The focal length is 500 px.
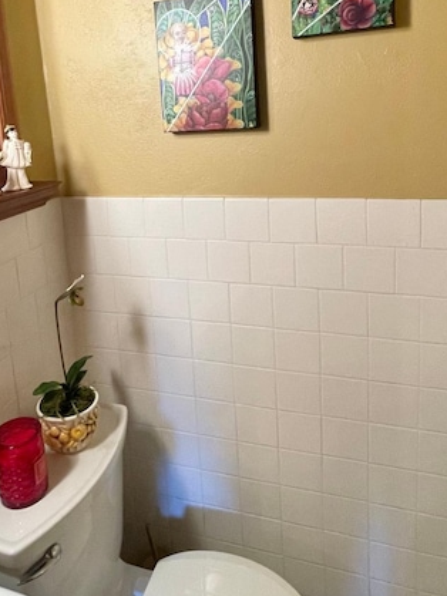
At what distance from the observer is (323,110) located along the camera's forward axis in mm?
1045

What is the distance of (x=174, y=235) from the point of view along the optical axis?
1.25 m

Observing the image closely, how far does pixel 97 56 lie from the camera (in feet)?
3.68

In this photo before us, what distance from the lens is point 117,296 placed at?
136 centimetres

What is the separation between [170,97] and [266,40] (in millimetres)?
259

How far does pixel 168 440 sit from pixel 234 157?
81cm

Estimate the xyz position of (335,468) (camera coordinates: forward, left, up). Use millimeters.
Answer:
(1376, -267, -392)

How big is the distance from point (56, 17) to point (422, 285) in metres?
1.09

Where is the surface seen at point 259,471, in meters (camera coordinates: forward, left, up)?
(1.45, -0.09, -0.42)

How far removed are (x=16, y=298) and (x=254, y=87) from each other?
0.74 metres

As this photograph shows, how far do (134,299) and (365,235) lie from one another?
2.01ft

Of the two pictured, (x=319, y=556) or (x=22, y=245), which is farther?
(x=319, y=556)

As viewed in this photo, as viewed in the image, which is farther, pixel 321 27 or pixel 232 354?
pixel 232 354

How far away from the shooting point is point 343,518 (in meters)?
1.42

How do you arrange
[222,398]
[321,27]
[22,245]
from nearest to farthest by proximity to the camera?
[321,27], [22,245], [222,398]

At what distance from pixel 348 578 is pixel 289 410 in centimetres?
46

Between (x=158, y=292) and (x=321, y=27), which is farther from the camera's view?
(x=158, y=292)

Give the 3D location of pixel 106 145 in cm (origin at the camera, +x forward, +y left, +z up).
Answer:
(121, 30, 40)

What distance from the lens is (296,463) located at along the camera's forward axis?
1402mm

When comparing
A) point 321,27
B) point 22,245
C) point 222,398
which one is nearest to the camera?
point 321,27

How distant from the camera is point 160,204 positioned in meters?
1.23

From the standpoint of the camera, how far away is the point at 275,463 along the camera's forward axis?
1.42 metres

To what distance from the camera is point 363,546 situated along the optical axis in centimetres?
143
